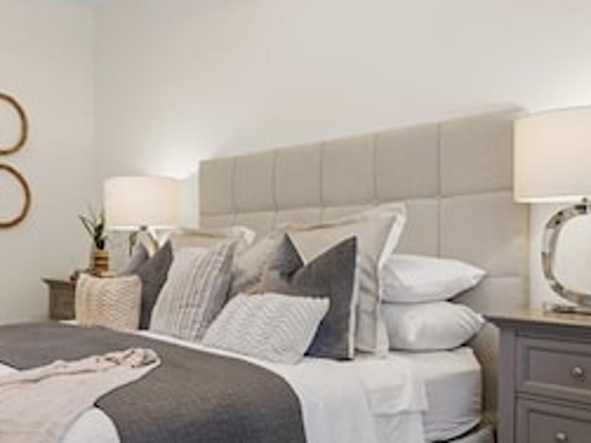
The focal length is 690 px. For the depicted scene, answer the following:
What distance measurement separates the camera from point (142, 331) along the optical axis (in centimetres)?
281

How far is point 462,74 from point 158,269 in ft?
4.87

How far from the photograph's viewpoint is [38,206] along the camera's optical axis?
4676mm

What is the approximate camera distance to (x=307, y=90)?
3.50 meters

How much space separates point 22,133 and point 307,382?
136 inches

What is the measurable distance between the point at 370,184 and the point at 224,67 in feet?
4.37

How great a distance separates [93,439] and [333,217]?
78.7 inches

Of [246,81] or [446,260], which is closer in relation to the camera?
[446,260]

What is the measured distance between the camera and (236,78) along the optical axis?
3.88 m

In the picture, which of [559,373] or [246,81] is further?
[246,81]

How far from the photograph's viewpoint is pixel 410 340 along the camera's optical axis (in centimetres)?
245

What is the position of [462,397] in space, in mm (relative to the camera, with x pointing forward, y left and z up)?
(2382, -542, -590)

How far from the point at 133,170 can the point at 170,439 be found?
3362 millimetres

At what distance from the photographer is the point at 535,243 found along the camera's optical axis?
2.68m

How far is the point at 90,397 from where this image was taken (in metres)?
1.49

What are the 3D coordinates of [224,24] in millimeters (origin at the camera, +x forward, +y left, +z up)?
(3961, 423, 1114)

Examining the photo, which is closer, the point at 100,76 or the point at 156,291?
the point at 156,291

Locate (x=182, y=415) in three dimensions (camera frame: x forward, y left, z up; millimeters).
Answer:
(1507, 257, -434)

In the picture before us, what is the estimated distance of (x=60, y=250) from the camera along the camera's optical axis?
479 cm

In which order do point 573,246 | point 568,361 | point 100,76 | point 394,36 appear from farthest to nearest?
point 100,76, point 394,36, point 573,246, point 568,361

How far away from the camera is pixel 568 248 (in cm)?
261

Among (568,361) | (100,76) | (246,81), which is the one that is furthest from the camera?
(100,76)

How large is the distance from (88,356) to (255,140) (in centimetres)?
195
